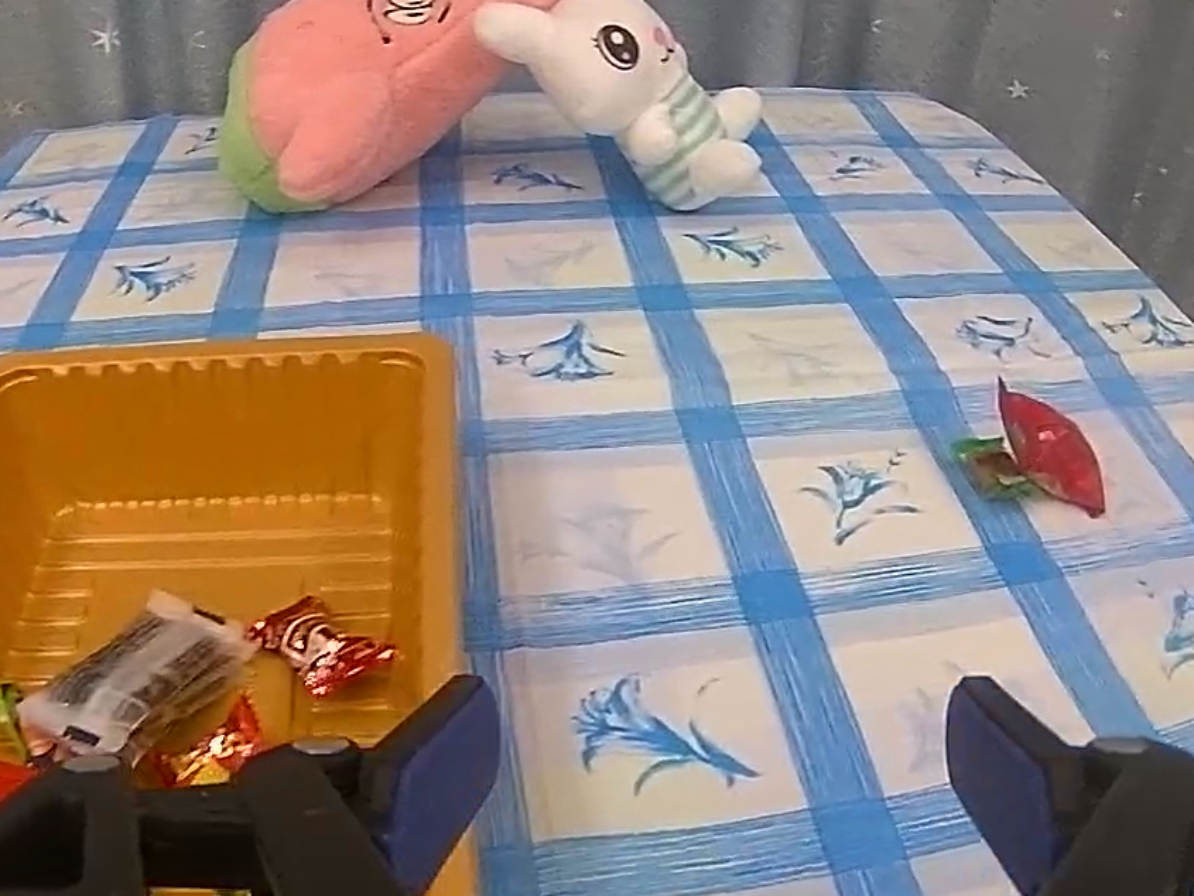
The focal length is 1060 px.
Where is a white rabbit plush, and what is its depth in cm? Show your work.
Position in the image: (639, 89)
Endpoints: (548, 4), (752, 190)
Apparent size = √((752 - 548)² + (190 - 4)²) = 276 px
Actual size ≈ 16.6 cm
Depth = focal length · actual size / apparent size = 1060 · 16.6 / 276 = 63.8 cm
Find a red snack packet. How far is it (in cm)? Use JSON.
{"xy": [1044, 452], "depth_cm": 45.3}
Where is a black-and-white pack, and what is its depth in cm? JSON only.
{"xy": [139, 676], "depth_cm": 29.8}
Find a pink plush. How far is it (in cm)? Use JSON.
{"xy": [356, 95], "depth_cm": 55.3}
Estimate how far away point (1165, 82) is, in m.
1.064
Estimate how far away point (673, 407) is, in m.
0.499
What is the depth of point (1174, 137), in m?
1.120
